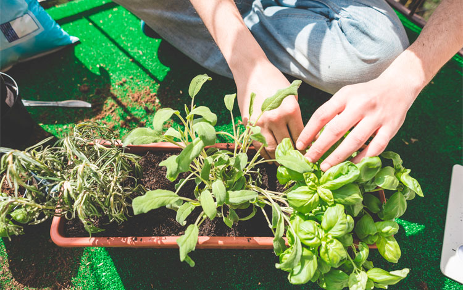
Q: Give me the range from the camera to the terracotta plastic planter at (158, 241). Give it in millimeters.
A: I'd say 412 mm.
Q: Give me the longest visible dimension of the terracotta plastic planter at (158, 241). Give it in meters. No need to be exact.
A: I'd put the terracotta plastic planter at (158, 241) at 0.44 m.
